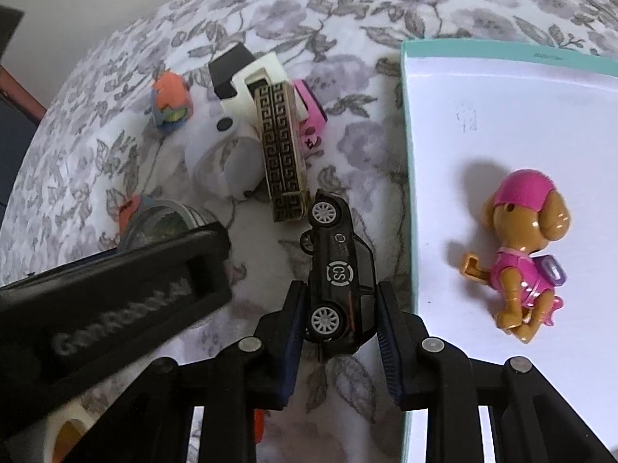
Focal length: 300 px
### If the tray at (490, 108) were knocked straight sideways toward the closer of the photo's left and right edges, which edge would it head for, right or left?
Right.

### If the goal is to get the tray at (490, 108) farther from the photo's vertical midline, should I tap its left or right side?
Left.

### Under the convention that brightness falls off with distance from the lens in a depth image, which object shows up more brightly, the pink toy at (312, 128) or the black toy car?
The black toy car.

### Advising a photographer using on-camera flash on two matching objects: which risks being underexposed, the black toy car or the pink toy?
The pink toy.

